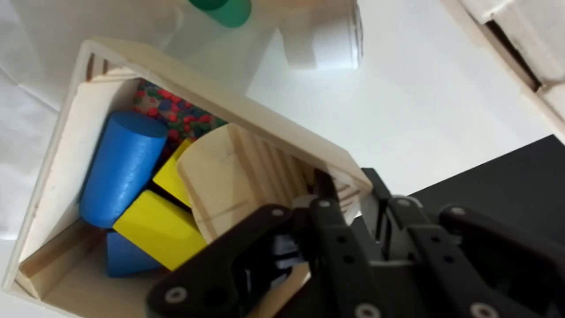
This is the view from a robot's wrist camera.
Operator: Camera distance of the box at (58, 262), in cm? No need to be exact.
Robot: approximately 18 cm
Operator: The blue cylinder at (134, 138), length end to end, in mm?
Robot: approximately 68 mm
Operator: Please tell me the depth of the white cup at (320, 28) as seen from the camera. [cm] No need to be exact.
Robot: approximately 19 cm
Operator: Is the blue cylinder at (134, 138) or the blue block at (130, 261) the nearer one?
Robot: the blue cylinder
